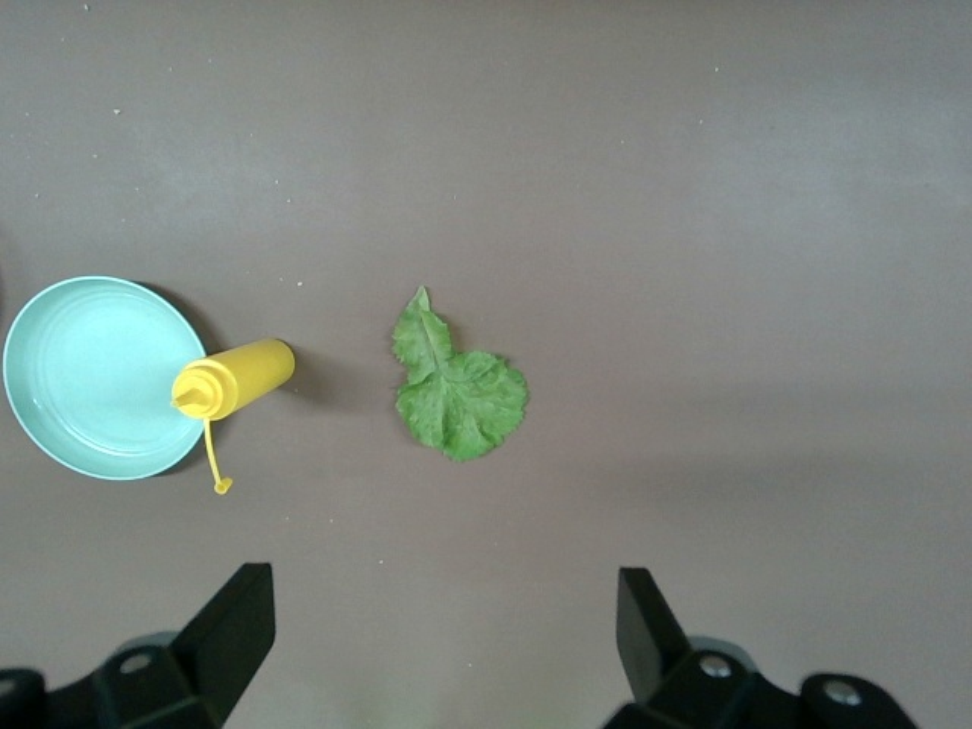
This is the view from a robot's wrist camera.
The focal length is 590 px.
Taking error as where the robot ended minus where it should be, in image x increasing rightward: if it should be at the green lettuce leaf but ended at the yellow squeeze bottle near (214, 386), is the error positive or negative?
negative

From the viewpoint of someone looking back toward the camera, is the yellow squeeze bottle near (214, 386) on their left or right?
right

